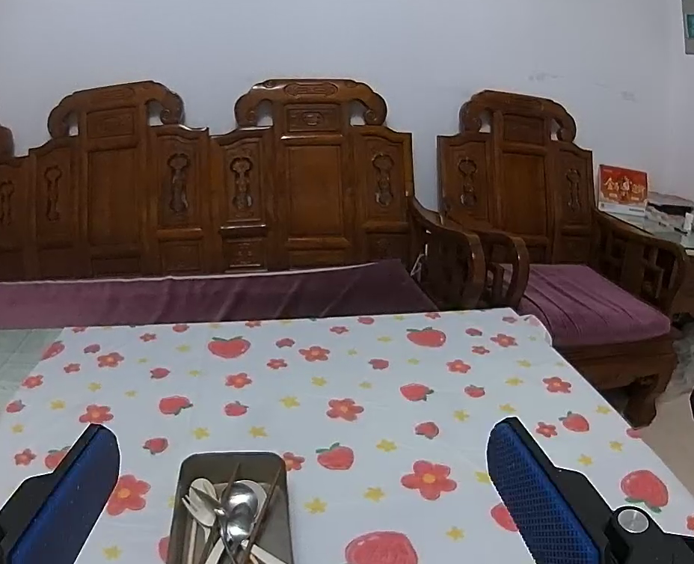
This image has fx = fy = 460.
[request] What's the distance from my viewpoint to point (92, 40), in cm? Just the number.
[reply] 131.4
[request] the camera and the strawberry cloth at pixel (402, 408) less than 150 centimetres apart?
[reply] yep
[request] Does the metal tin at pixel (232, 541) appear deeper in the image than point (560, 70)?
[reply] nope
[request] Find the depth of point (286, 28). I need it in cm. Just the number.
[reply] 142.8
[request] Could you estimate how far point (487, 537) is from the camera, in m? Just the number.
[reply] 0.454
